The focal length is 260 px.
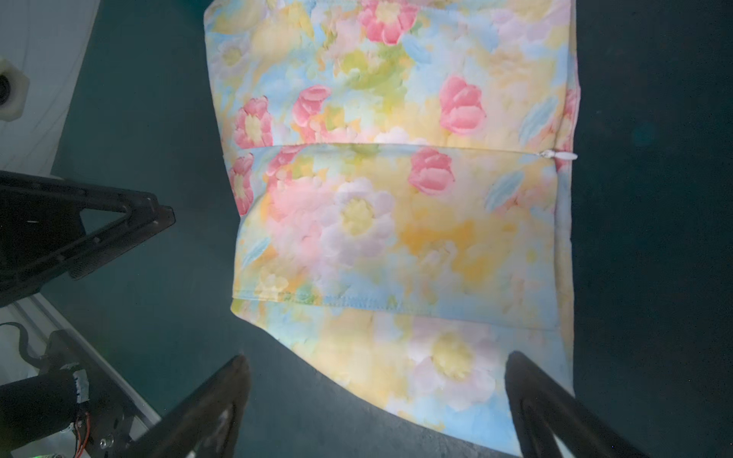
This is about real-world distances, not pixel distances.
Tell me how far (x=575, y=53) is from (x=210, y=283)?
356 mm

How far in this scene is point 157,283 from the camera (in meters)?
0.30

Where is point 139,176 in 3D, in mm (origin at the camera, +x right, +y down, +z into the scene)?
(-311, -58, 339)

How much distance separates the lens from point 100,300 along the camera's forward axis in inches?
13.34

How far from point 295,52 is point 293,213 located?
125mm

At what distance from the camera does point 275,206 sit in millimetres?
194

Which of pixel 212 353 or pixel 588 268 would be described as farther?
pixel 212 353

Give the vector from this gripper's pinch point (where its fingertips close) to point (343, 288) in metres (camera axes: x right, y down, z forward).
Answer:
(-0.019, -0.009, 0.077)

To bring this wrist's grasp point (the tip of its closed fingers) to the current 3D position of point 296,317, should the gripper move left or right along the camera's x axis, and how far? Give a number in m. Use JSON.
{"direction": "left", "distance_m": 0.051}

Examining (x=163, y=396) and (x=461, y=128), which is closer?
(x=461, y=128)

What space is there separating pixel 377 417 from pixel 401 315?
8.9cm

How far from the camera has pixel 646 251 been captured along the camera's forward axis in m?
0.15

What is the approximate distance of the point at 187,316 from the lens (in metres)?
0.28

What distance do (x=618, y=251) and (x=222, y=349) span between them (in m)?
0.33

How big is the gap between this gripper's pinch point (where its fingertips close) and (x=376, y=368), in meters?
0.07

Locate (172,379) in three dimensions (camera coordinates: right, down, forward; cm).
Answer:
(-21.4, 15.6, 27.2)

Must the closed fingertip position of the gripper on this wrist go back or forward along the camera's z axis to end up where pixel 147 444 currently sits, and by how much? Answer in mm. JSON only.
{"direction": "back", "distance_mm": 35}

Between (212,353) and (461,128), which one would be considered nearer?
(461,128)

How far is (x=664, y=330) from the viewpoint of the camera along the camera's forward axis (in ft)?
0.46

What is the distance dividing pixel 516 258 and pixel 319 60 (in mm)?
197

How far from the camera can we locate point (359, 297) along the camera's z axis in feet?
0.55

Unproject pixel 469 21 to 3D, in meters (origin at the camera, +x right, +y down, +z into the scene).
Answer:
(0.066, -0.131, 0.177)

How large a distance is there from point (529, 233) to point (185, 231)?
1.111 feet

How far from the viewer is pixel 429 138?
0.18 m

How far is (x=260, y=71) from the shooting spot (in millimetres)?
217
